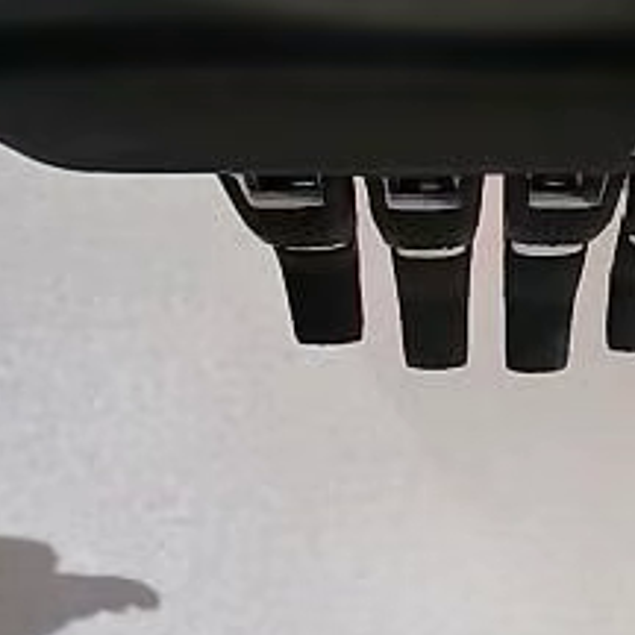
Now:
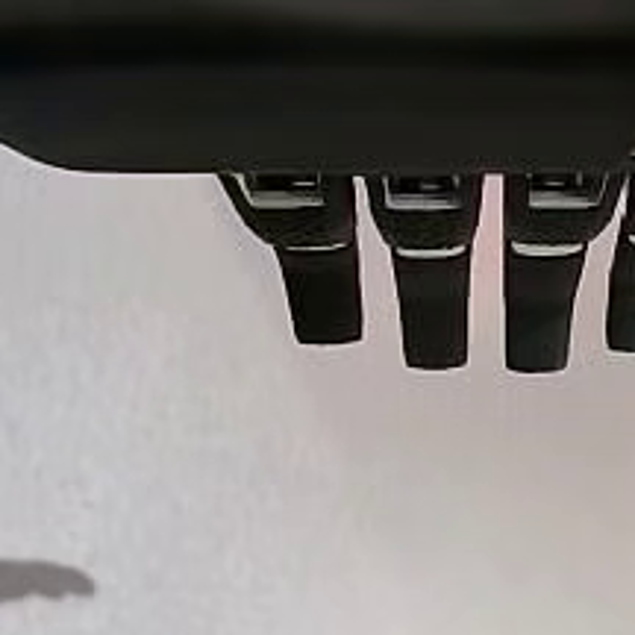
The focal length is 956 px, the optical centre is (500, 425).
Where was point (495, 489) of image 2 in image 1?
[560, 426]
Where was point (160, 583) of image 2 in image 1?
[263, 584]
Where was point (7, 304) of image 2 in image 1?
[54, 332]
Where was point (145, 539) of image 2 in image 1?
[240, 543]
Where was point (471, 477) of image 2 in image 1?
[535, 418]
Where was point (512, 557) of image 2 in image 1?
[590, 490]
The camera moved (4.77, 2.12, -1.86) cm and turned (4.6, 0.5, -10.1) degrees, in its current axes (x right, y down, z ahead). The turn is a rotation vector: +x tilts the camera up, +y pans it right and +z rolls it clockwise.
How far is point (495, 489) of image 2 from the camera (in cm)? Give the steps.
Same point in image 1: (560, 426)
Lens distortion: small
Corrected for the turn = (560, 426) rotated by (-4.6, -0.5, 10.1) degrees = (544, 512)
Shift in x = 544 - 495 = 49 px
Pixels from centre = 544 - 500 = 44 px
Depth = (focal length * move right - pixels from centre * move ahead) / shift = (956 * 4.77 - 44 * (-1.86)) / 49 = (4560.12 - (-81.84)) / 49 = 4641.96 / 49 = 94.7 cm
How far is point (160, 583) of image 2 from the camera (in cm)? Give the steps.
Same point in image 1: (263, 584)
Lens distortion: small
Corrected for the turn = (263, 584) rotated by (-4.6, -0.5, 10.1) degrees = (219, 618)
Shift in x = 219 - 160 = 59 px
Pixels from centre = 219 - 500 = -281 px
Depth = (focal length * move right - pixels from centre * move ahead) / shift = (956 * 4.77 - (-281) * (-1.86)) / 59 = (4560.12 - 522.66) / 59 = 4037.46 / 59 = 68.4 cm
